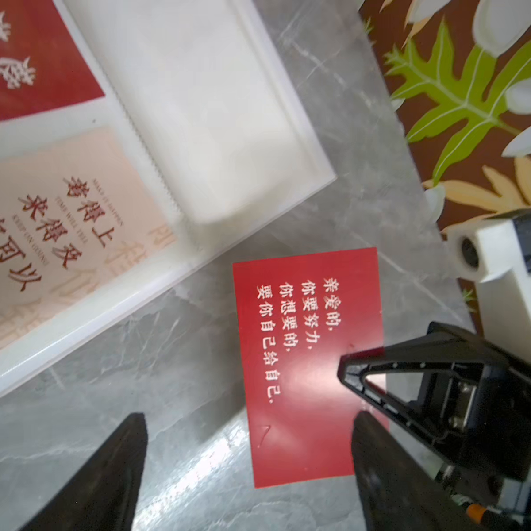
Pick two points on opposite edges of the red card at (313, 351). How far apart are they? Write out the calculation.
Real span ≈ 14.4 cm
Edge pixels: (304, 255), (326, 477)
Span in pixels = sqrt((326 - 304)^2 + (477 - 255)^2) = 223 px
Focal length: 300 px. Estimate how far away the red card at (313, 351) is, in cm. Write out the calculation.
Distance from the camera = focal length * real span / span in pixels = 300 * 14.4 / 223 = 19.4 cm
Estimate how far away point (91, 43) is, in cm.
23.9
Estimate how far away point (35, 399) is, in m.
0.181
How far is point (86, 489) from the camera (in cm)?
6.5
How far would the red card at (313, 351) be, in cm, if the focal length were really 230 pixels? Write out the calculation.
Distance from the camera = focal length * real span / span in pixels = 230 * 14.4 / 223 = 14.9 cm
